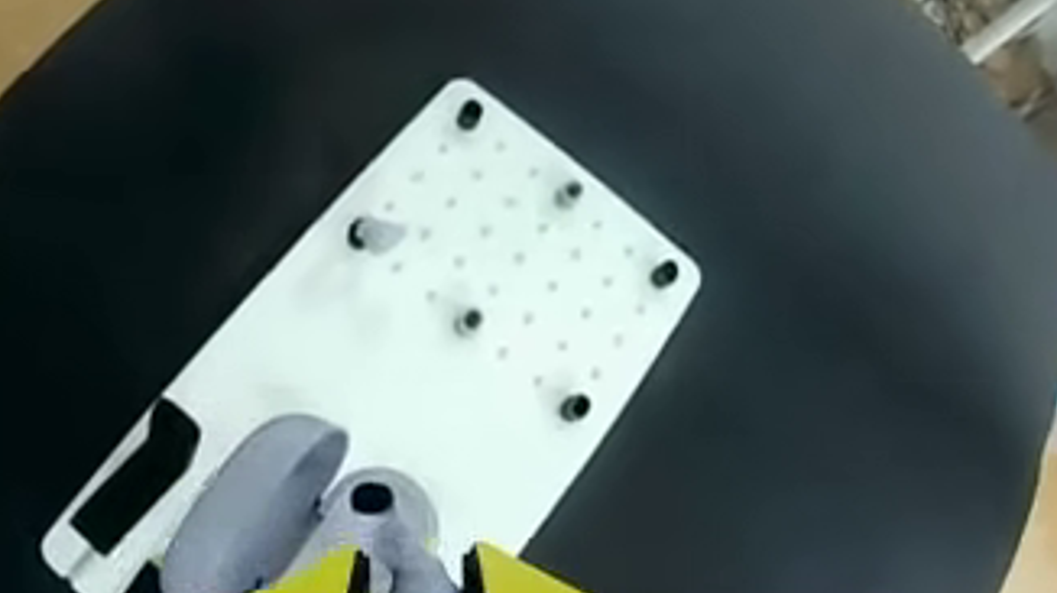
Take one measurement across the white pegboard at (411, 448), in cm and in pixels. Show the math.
Physical size ~ 15.9 cm
Endpoints: (246, 303), (523, 547)
Apparent size = sqrt((523 - 246)**2 + (547 - 303)**2) = 369 px
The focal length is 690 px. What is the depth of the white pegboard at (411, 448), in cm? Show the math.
Distance = focal length * physical size / apparent size = 690 * 15.9 / 369 = 29.7 cm
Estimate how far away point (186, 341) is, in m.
0.285
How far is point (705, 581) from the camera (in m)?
0.299
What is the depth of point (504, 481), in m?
0.288
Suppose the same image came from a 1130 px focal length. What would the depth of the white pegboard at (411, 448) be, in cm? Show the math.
Distance = focal length * physical size / apparent size = 1130 * 15.9 / 369 = 48.7 cm
